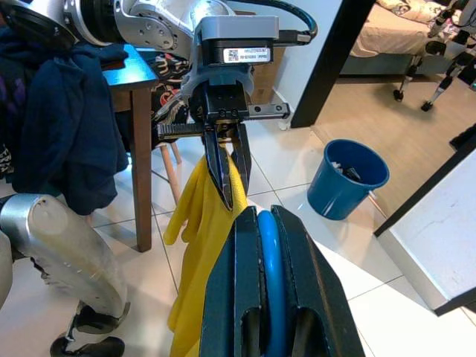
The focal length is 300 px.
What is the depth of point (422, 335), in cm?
106.1
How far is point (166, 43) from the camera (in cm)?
30.3
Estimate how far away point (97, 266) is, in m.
0.492
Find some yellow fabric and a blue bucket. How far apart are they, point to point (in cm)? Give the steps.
Yellow fabric: at (198, 206), depth ≈ 35.0 cm
Blue bucket: at (335, 195), depth ≈ 124.0 cm
Offset across the image ≈ 45.2 cm
Depth offset = 124.0 − 35.0 = 89.0 cm
Straight-line distance = √(offset across the image² + depth offset²) = √(45.2² + 89.0²) = 99.8 cm
